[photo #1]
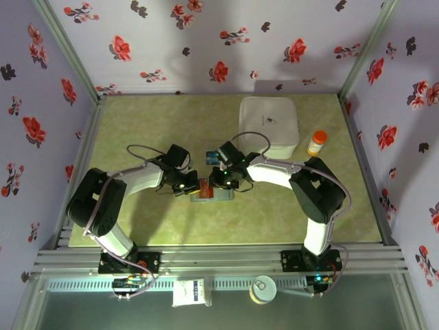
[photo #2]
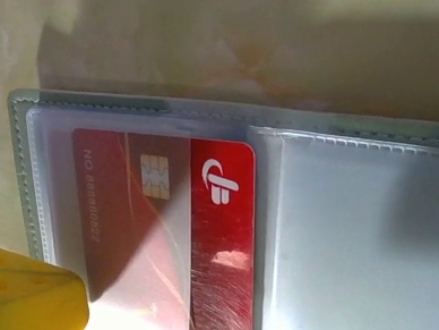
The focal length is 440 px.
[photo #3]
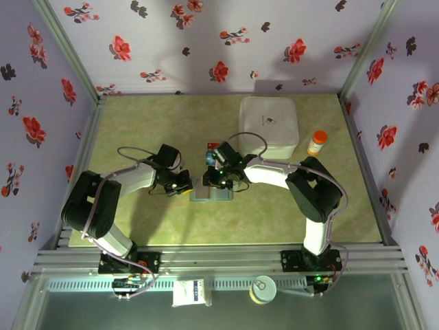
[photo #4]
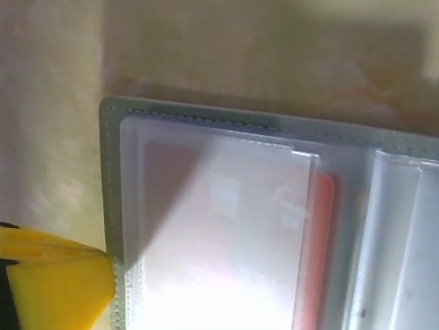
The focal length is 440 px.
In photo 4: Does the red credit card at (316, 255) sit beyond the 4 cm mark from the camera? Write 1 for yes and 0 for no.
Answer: 1
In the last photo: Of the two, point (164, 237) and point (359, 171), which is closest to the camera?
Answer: point (359, 171)
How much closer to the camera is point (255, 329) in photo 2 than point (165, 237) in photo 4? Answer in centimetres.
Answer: 2.3 cm
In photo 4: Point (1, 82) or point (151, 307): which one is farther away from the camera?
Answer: point (1, 82)
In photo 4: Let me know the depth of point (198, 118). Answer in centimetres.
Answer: roughly 12.3 cm
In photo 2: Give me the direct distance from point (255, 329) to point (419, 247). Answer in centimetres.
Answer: roughly 4.4 cm
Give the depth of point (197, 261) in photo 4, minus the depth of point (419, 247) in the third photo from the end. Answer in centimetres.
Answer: 4.0 cm
